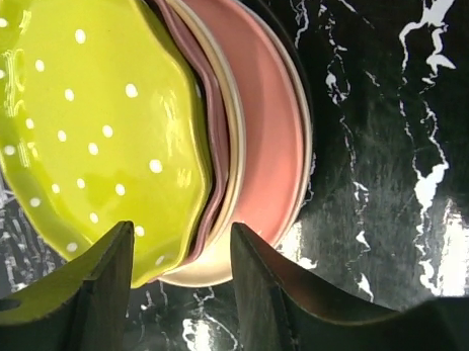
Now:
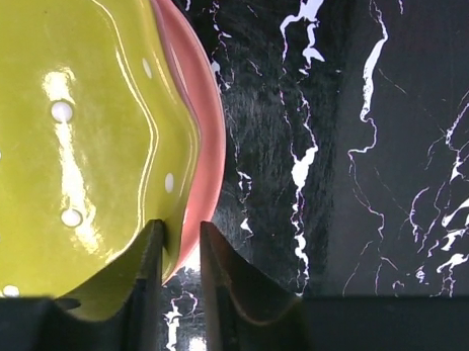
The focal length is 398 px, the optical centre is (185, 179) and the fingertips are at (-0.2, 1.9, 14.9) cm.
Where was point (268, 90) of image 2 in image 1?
[386, 101]
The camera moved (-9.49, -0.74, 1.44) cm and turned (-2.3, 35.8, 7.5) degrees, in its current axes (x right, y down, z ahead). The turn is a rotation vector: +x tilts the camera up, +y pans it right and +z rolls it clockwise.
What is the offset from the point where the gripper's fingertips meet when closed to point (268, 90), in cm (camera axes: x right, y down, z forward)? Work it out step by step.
Match in image 1: (386, 101)
Lens distortion: small
Corrected for the turn = (386, 101) rotated by (2.3, -35.8, -7.5) degrees = (111, 84)
Parallax in x = 111 − 268 = -157 px
Pixels from centre = 111 − 185 = -74 px
Depth = (focal length × move right − pixels from centre × move ahead) ÷ parallax = (398 × (-9.49) − (-74) × 1.44) ÷ (-157) = (-3777.02 − (-106.56)) ÷ (-157) = -3670.46 ÷ (-157) = 23.4 cm
Right of the camera = (x − centre x) × depth ÷ focal length = (268 − 185) × 23.4 ÷ 398 = 4.9 cm
Down from the camera = (y − centre y) × depth ÷ focal length = (90 − 179) × 23.4 ÷ 398 = -5.2 cm
From the fingertips = (right, down, depth) − fingertips = (4.9, -5.2, 23.4) − (-0.2, 1.9, 14.9) = (5.1, -7.1, 8.5) cm
Between the fingers? no
